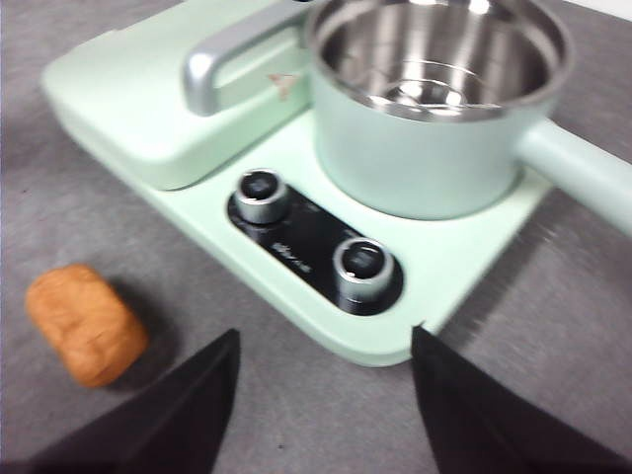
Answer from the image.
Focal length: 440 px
the orange-brown potato seen at (86, 323) camera depth - 26.0 cm.
distance camera to point (244, 450) - 25.9 cm.
the small steamer seen at (435, 109) ↔ the orange-brown potato seen at (86, 323) distance - 22.9 cm.
camera-to-small steamer seen at (435, 109) distance - 22.7 cm.
d(point (244, 450), point (260, 81)) - 24.6 cm.
